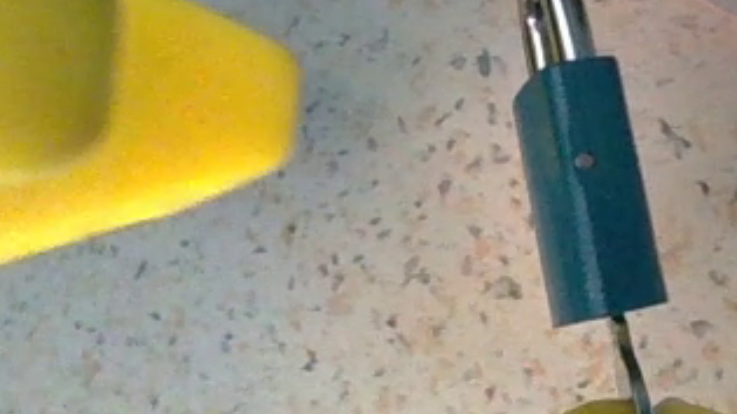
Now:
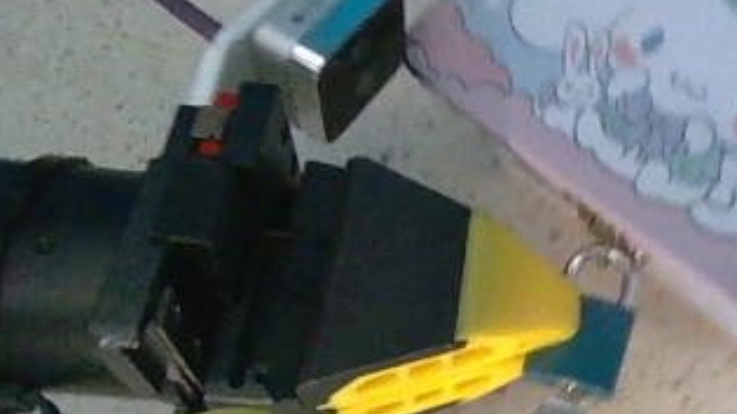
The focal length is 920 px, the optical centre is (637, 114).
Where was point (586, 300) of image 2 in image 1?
moved
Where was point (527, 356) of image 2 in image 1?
moved
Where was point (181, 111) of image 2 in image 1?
moved
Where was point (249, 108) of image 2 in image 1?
moved
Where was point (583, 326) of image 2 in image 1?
moved
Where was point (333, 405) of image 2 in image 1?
moved
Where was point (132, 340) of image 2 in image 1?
moved
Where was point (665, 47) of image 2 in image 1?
out of view
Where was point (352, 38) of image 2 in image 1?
moved
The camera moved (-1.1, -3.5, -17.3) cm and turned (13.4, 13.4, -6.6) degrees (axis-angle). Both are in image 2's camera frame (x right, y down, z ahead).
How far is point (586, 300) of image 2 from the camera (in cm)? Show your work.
Same point in image 1: it moved, so can't triangulate
Depth by eye: about 24.1 cm
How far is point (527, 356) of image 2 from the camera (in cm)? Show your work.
Same point in image 1: it moved, so can't triangulate
Depth by eye: about 23.6 cm
